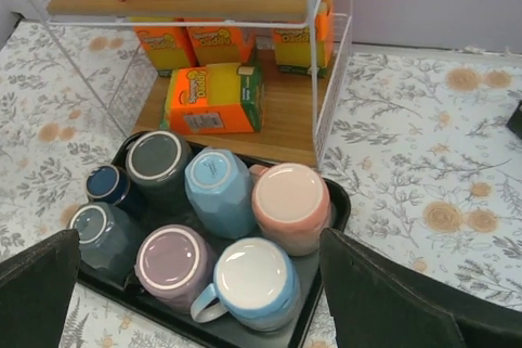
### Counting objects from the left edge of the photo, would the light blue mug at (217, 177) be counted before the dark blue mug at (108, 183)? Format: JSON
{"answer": "no"}

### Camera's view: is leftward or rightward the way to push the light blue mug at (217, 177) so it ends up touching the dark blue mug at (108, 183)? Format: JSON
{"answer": "leftward"}

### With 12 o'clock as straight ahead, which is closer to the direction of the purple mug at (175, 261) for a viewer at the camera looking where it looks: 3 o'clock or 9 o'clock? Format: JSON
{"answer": "9 o'clock"}

